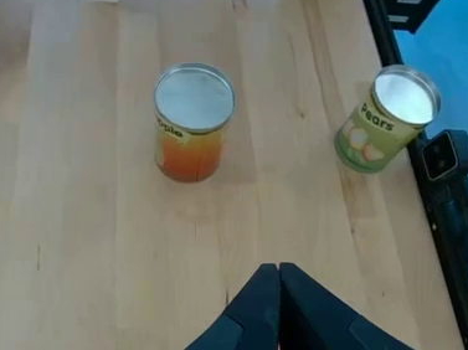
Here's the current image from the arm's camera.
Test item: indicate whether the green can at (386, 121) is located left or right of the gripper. right
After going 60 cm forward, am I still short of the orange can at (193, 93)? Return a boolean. false
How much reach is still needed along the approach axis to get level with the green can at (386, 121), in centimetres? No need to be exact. about 28 cm
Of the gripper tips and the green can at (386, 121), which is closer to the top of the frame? the green can at (386, 121)
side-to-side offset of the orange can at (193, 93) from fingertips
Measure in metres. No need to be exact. 0.05 m to the left
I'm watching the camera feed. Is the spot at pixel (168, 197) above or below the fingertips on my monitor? above
